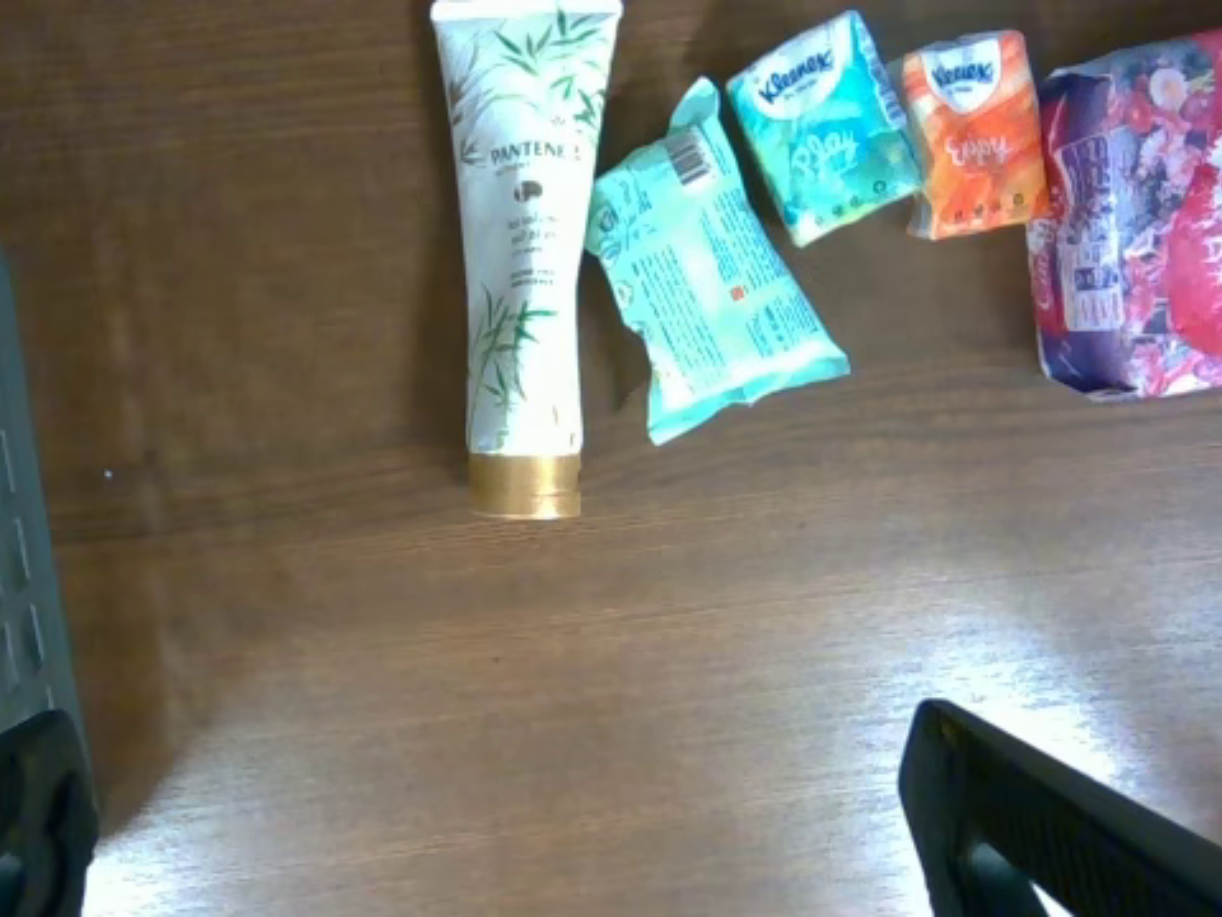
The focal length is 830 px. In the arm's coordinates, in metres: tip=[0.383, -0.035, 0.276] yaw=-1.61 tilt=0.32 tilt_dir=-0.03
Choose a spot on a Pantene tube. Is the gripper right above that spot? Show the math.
Pantene tube: pixel (525, 49)
Spot straight below the gripper: (500, 467)
Gap right in the image ≈ 0.008 m
Gap up in the image ≈ 0.165 m
Image right, in the arm's axes = (cos(yaw), sin(yaw)) = (cos(-1.61), sin(-1.61)) = (-0.039, -0.999)
Image up, in the arm's axes = (-sin(yaw), cos(yaw)) = (0.999, -0.039)
Move = gap right · image right + gap up · image up = 0.008 · (-0.039, -0.999) + 0.165 · (0.999, -0.039) = (0.165, -0.014) m
Target = tip + move = (0.383, -0.035) + (0.165, -0.014) = (0.548, -0.049) m
Length of the move = √(0.165² + (-0.014)²) = 0.166 m
Lined up (within 0.02 m)? 0.166 ≥ 0.02, so no
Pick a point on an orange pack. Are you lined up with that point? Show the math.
Orange pack: pixel (966, 77)
Spot straight below the gripper: (500, 467)
Gap right in the image ≈ 0.184 m
Gap up in the image ≈ 0.156 m
Image right, in the arm's axes = (cos(yaw), sin(yaw)) = (cos(-1.61), sin(-1.61)) = (-0.039, -0.999)
Image up, in the arm's axes = (-sin(yaw), cos(yaw)) = (0.999, -0.039)
Move = gap right · image right + gap up · image up = 0.184 · (-0.039, -0.999) + 0.156 · (0.999, -0.039) = (0.149, -0.190) m
Target = tip + move = (0.383, -0.035) + (0.149, -0.190) = (0.532, -0.225) m
Length of the move = √(0.149² + (-0.190)²) = 0.241 m
Lined up (within 0.02 m)? 0.241 ≥ 0.02, so no
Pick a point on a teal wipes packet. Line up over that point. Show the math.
Teal wipes packet: pixel (716, 309)
Spot straight below the gripper: (500, 467)
Gap right in the image ≈ 0.085 m
Gap up in the image ≈ 0.063 m
Image right, in the arm's axes = (cos(yaw), sin(yaw)) = (cos(-1.61), sin(-1.61)) = (-0.039, -0.999)
Image up, in the arm's axes = (-sin(yaw), cos(yaw)) = (0.999, -0.039)
Move = gap right · image right + gap up · image up = 0.085 · (-0.039, -0.999) + 0.063 · (0.999, -0.039) = (0.060, -0.087) m
Target = tip + move = (0.383, -0.035) + (0.060, -0.087) = (0.443, -0.122) m
Length of the move = √(0.060² + (-0.087)²) = 0.106 m
Already lined up (within 0.02 m)? 0.106 ≥ 0.02, so no
